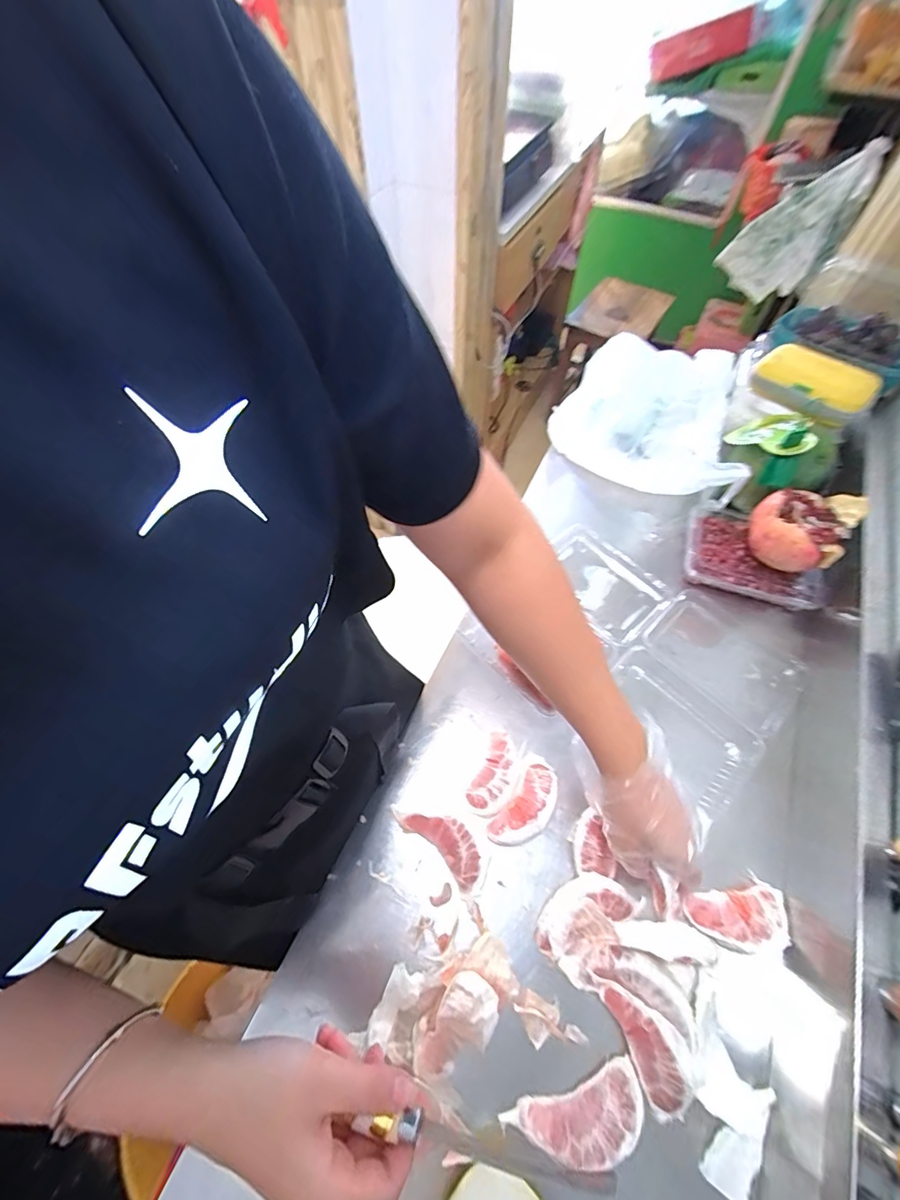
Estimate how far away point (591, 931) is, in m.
0.41
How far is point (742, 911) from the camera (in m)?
0.42
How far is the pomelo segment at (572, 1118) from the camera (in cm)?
36.5
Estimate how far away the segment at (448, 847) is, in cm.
47.1
